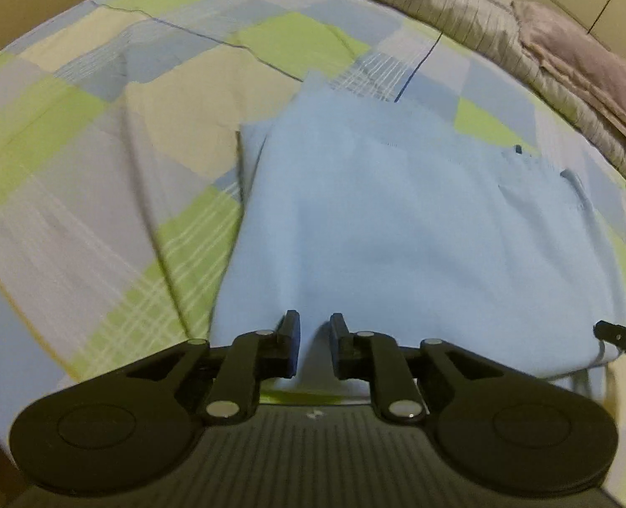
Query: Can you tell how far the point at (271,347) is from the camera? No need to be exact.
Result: Around 10 cm
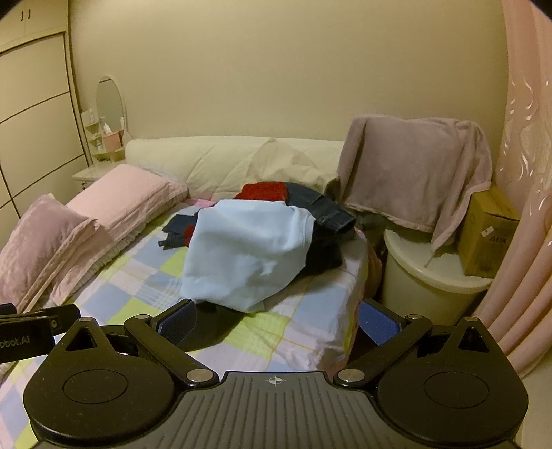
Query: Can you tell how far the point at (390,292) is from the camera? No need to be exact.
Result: Around 89 cm
